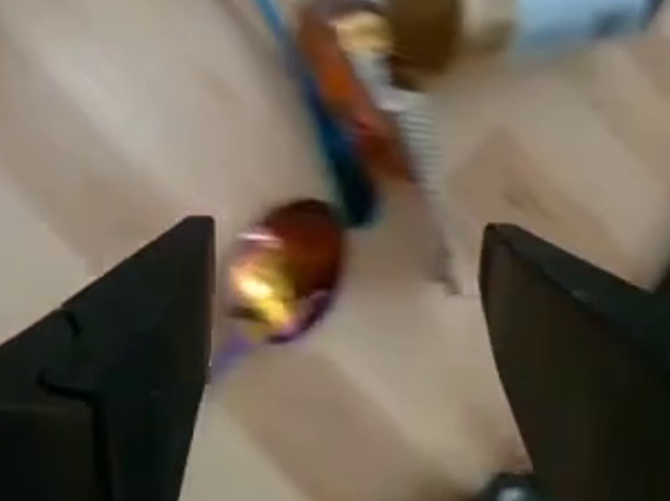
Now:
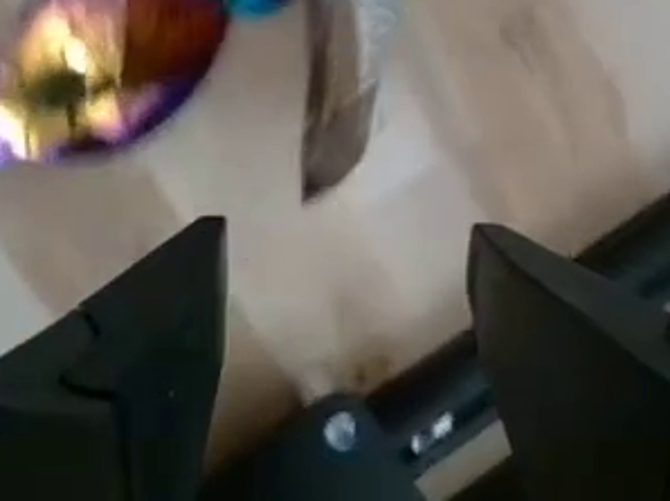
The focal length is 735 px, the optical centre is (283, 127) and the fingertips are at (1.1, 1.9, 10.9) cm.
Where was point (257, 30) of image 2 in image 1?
[364, 240]
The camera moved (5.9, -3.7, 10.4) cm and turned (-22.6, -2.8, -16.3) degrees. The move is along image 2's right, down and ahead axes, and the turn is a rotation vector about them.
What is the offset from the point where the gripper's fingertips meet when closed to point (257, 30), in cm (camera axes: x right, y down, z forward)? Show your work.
Match in image 1: (364, 240)
Lens distortion: small
With the camera's turn undone = (364, 240) rotated by (22.6, 2.8, 16.3) degrees = (408, -26)
Parallax in x = 408 - 257 = 151 px
Pixels from centre = 408 - 283 = 125 px
Depth = (focal length * move right - pixels from centre * move ahead) / parallax = (735 * 5.9 - 125 * 10.4) / 151 = (4336.5 - 1300) / 151 = 3036.5 / 151 = 20.1 cm
Right of the camera = (x - centre x) * depth / focal length = (257 - 283) * 20.1 / 735 = -0.7 cm
Down from the camera = (y - centre y) * depth / focal length = (30 - 127) * 20.1 / 735 = -2.7 cm
From the fingertips = (right, down, depth) - fingertips = (-0.7, -2.7, 20.1) - (1.1, 1.9, 10.9) = (-1.8, -4.6, 9.2) cm
Between the fingers? no
